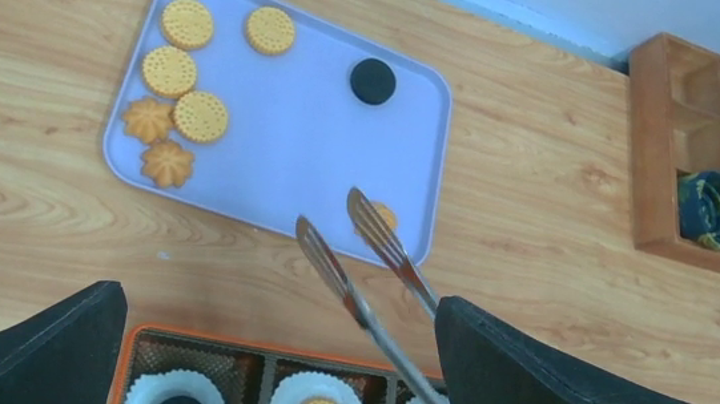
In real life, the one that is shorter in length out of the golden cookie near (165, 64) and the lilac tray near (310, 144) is the golden cookie.
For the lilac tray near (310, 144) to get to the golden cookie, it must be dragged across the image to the left.
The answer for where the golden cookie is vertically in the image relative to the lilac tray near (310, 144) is up.
